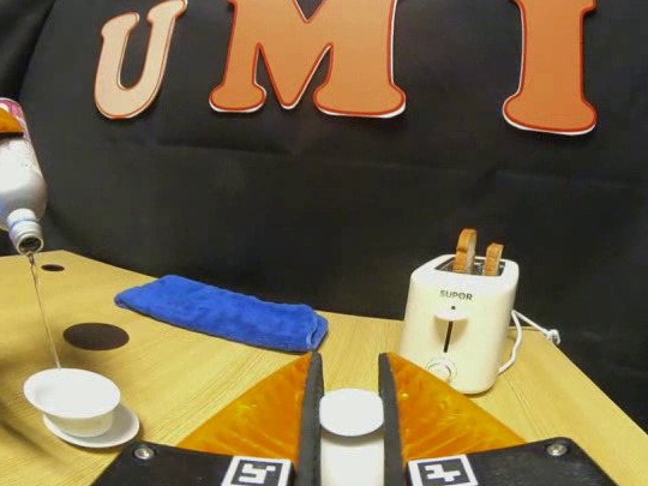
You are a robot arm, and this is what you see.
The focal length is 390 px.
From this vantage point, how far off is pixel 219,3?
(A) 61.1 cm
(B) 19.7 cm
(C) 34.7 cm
(A)
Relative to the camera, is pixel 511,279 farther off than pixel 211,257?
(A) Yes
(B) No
(B)
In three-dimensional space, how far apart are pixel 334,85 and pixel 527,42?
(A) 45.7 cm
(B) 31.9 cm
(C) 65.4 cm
(B)
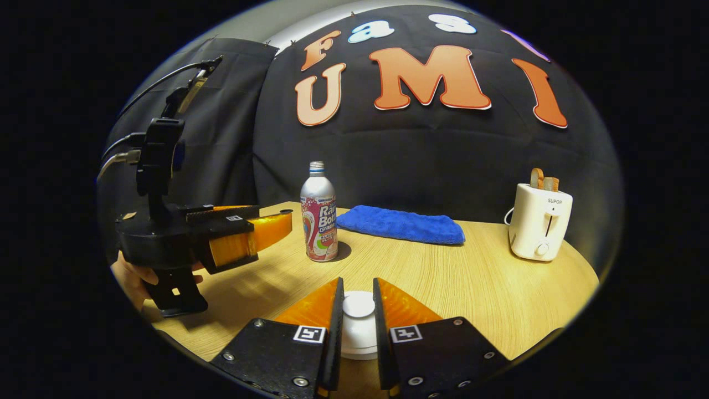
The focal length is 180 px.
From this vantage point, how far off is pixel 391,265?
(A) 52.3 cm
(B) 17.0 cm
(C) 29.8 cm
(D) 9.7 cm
(C)
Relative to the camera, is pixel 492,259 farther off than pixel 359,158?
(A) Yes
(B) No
(B)
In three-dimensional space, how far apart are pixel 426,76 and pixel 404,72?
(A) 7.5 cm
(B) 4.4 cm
(A)
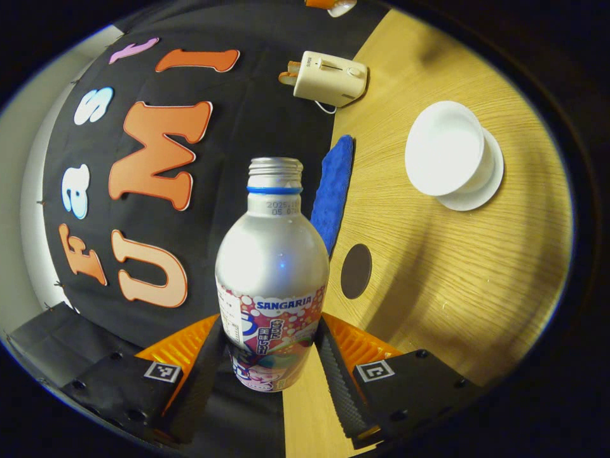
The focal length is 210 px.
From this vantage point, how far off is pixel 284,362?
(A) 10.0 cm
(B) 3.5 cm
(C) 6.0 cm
(A)
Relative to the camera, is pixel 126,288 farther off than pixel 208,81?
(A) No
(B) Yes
(B)
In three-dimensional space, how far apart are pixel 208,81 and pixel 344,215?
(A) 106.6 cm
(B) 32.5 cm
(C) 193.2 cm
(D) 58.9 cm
(D)
